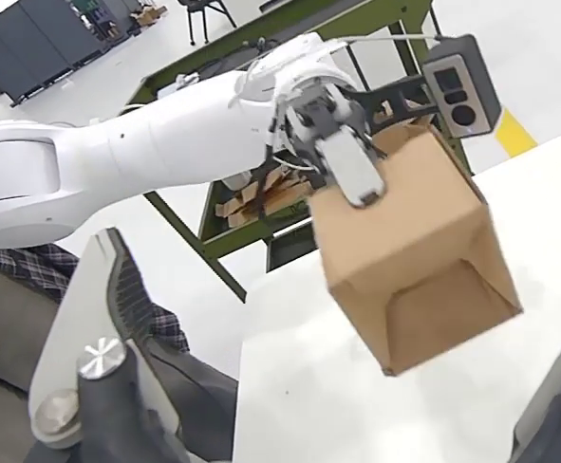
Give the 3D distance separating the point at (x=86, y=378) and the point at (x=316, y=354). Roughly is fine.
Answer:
Approximately 448 mm.
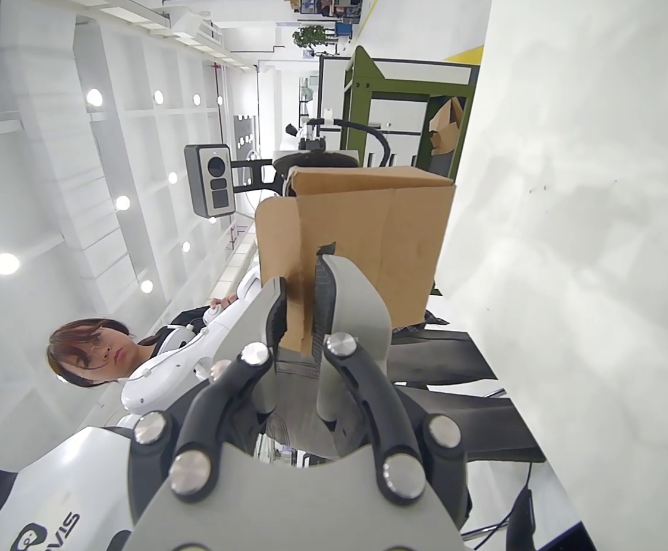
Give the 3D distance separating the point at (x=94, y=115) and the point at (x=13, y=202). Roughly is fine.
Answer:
Approximately 1599 mm.
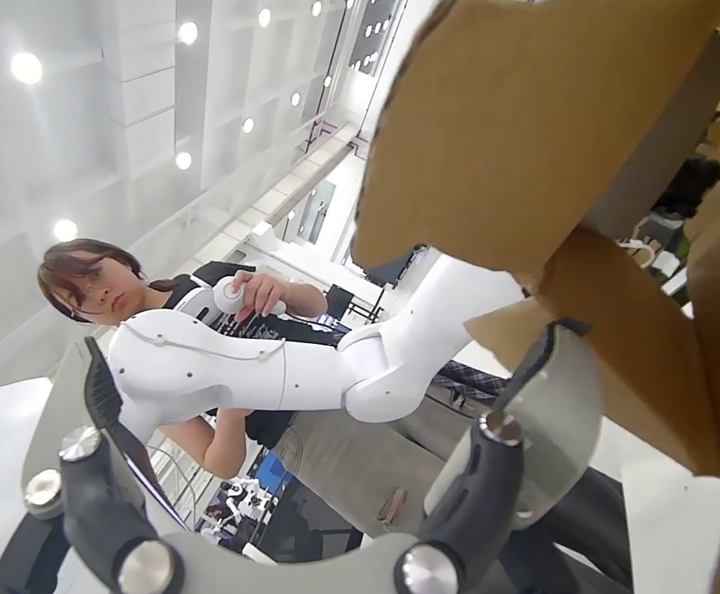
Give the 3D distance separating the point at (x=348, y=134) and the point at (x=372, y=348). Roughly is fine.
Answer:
Approximately 5969 mm.
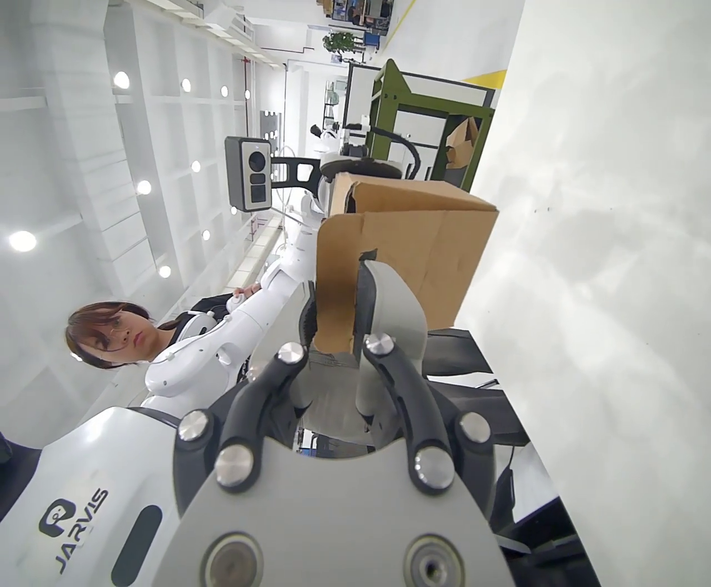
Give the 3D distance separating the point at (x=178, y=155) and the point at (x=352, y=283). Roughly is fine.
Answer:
Approximately 5257 mm.
